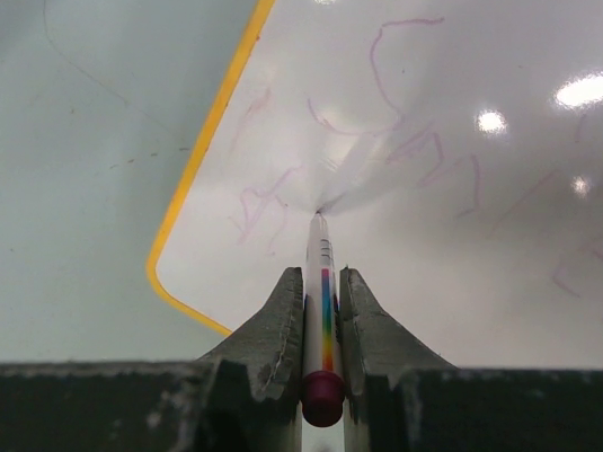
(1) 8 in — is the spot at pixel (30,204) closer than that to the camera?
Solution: No
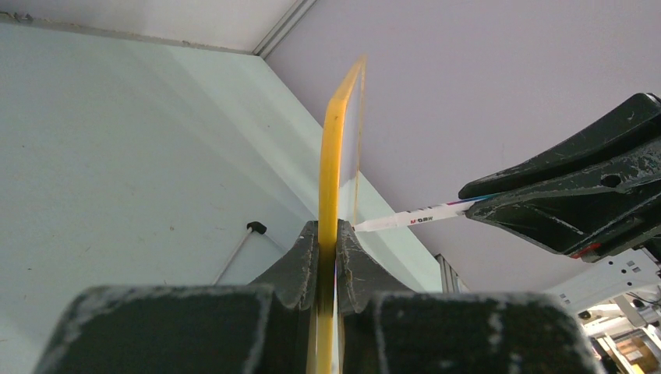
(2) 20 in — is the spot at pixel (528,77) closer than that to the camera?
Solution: No
